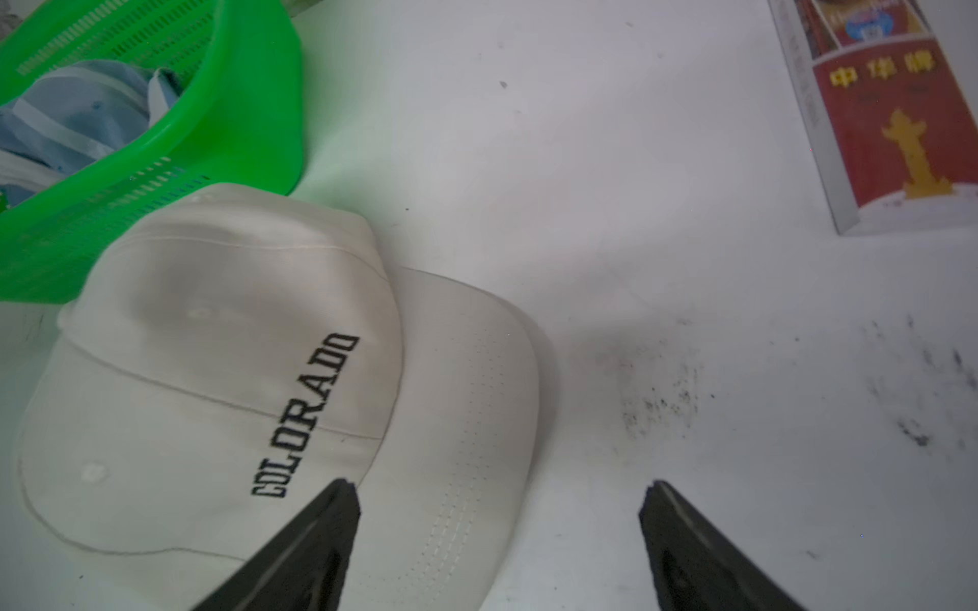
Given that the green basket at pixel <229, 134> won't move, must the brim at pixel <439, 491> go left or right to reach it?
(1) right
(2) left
(2)
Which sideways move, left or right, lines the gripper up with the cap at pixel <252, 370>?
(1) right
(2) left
(2)
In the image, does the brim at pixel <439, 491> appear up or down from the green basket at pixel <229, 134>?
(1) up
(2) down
(2)
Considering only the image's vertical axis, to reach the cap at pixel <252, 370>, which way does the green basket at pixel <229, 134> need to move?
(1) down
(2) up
(1)
